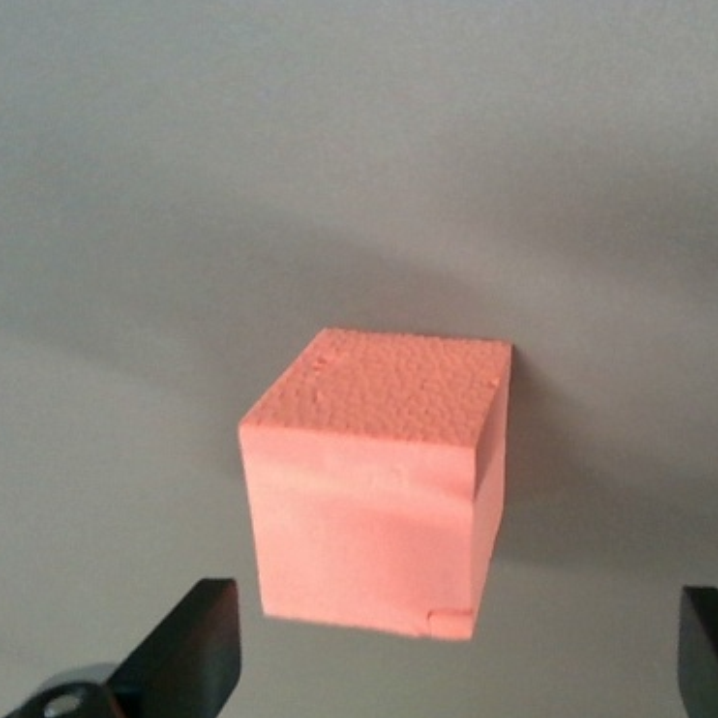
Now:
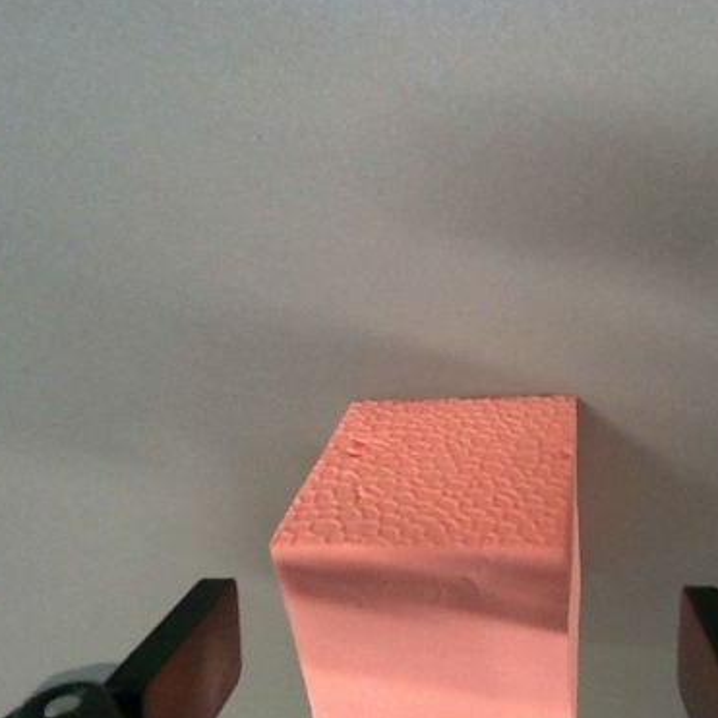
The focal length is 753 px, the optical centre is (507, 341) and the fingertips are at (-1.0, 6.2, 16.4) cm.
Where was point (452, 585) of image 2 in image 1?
[382, 473]
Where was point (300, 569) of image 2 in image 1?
[261, 448]
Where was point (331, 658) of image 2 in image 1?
[279, 528]
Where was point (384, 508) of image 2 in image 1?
[335, 407]
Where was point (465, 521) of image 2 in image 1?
[399, 424]
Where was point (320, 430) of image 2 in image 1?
[292, 347]
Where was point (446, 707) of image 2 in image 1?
[369, 579]
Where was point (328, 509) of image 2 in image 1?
[289, 404]
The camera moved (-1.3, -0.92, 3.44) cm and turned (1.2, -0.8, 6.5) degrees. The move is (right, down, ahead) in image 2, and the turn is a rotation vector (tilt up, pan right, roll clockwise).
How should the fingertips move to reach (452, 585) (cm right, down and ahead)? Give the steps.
Same point in image 1: (382, 473)
Lens distortion: small
Corrected for the turn = (382, 473) rotated by (-1.2, 0.8, -6.5) degrees = (409, 502)
Parallax in y = 502 − 585 = -83 px
Pixels from centre = 502 − 341 = 161 px
Depth = (focal length × move down − pixels from centre × move ahead) / parallax = (753 × (-0.92) − 161 × 3.44) / (-83) = (-692.76 − 553.84) / (-83) = -1246.6 / (-83) = 15.0 cm
Right of the camera = (x − centre x) × depth / focal length = (452 − 507) × 15.0 / 753 = -1.1 cm
Down from the camera = (y − centre y) × depth / focal length = (585 − 341) × 15.0 / 753 = 4.9 cm
From the fingertips = (right, down, depth) − fingertips = (-1.1, 4.9, 15.0) − (-1.0, 6.2, 16.4) = (-0.1, -1.3, -1.4) cm
Between the fingers? maybe
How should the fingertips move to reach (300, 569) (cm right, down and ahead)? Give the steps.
Same point in image 1: (261, 448)
Lens distortion: small
Corrected for the turn = (261, 448) rotated by (-1.2, 0.8, -6.5) degrees = (286, 490)
Parallax in y = 490 − 569 = -79 px
Pixels from centre = 490 − 341 = 149 px
Depth = (focal length × move down − pixels from centre × move ahead) / parallax = (753 × (-0.92) − 149 × 3.44) / (-79) = (-692.76 − 512.56) / (-79) = -1205.32 / (-79) = 15.3 cm
Right of the camera = (x − centre x) × depth / focal length = (300 − 507) × 15.3 / 753 = -4.2 cm
Down from the camera = (y − centre y) × depth / focal length = (569 − 341) × 15.3 / 753 = 4.6 cm
From the fingertips = (right, down, depth) − fingertips = (-4.2, 4.6, 15.3) − (-1.0, 6.2, 16.4) = (-3.2, -1.6, -1.1) cm
Between the fingers? maybe
